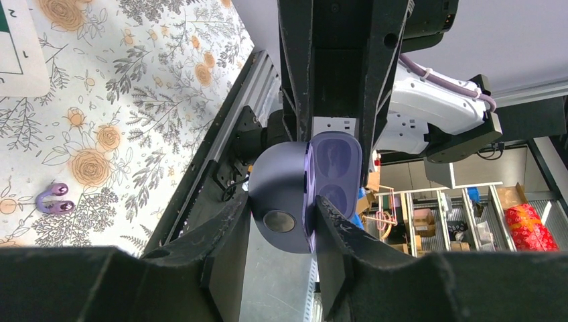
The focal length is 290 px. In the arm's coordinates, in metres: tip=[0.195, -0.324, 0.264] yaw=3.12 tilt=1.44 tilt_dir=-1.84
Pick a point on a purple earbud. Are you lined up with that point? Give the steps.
Purple earbud: at (55, 207)
Going straight down, the gripper lands at: (34, 236)
Gap right in the picture ≈ 0.002 m
Gap up in the picture ≈ 0.025 m
Picture right, in the arm's axes = (cos(yaw), sin(yaw)) = (cos(3.12), sin(3.12)) = (-1.000, 0.022)
Picture up, in the arm's axes = (-sin(yaw), cos(yaw)) = (-0.022, -1.000)
Move = gap right * picture right + gap up * picture up = 0.002 * (-1.000, 0.022) + 0.025 * (-0.022, -1.000) = (-0.003, -0.025) m
Target = tip + move = (0.195, -0.324) + (-0.003, -0.025) = (0.192, -0.349) m
Length of the move = sqrt((-0.003)^2 + (-0.025)^2) = 0.025 m
Lined up (within 0.02 m)? 0.025 >= 0.02, so no
